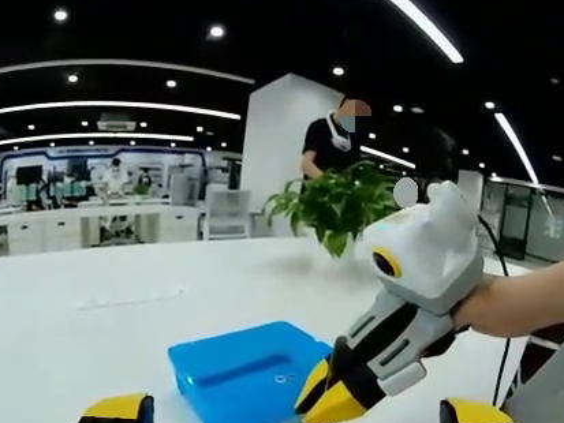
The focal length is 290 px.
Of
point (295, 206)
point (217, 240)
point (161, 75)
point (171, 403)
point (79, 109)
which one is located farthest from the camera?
point (79, 109)

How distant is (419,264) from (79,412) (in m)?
0.348

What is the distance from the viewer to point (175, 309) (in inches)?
19.38

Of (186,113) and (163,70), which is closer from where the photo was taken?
(163,70)

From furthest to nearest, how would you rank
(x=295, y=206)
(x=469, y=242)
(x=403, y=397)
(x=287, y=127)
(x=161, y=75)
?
(x=161, y=75)
(x=287, y=127)
(x=295, y=206)
(x=403, y=397)
(x=469, y=242)

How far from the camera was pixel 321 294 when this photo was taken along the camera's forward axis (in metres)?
0.638

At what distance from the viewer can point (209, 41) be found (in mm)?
2873

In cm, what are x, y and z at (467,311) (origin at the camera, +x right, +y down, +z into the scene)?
(12.9, 6.5, 16.1)

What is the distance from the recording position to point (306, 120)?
3.440 m

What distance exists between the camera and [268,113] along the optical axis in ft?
11.937

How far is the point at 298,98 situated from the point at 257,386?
3.494 metres

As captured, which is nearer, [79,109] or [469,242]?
[469,242]

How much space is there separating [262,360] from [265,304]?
215 mm

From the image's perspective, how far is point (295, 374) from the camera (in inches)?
12.39

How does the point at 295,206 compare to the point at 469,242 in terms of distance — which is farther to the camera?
the point at 295,206

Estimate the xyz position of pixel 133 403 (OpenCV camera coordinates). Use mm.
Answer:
(-56, 66, 77)

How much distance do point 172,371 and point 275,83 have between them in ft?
12.466

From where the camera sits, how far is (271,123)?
3.559m

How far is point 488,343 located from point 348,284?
39.7 cm

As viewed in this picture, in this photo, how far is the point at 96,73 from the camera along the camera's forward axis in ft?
10.468

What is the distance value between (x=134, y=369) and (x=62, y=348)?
13.5 centimetres

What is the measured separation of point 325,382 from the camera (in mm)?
190

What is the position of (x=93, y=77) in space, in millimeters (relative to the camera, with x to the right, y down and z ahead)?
(-2774, -2130, 3278)
